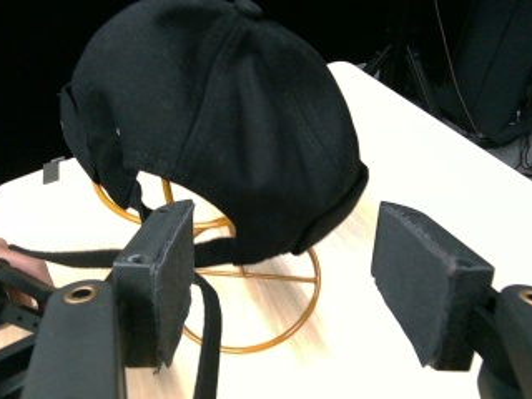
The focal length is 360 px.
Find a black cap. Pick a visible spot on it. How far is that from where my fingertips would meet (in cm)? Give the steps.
Where the fingertips would meet: pixel (277, 220), depth ≈ 11.2 cm
Black cap: pixel (230, 125), depth ≈ 17.0 cm
Ahead = object depth - fingertip depth = 17.0 - 11.2 = 5.8 cm
Right of the fingertips ≈ -1.8 cm
Down from the fingertips ≈ -4.1 cm
Total distance = √(ahead² + right² + down²) = √(5.8² + (-1.8)² + (-4.1)²) = 7.3 cm
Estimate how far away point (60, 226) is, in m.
0.450
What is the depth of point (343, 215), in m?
0.226
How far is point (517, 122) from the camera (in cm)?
129.7
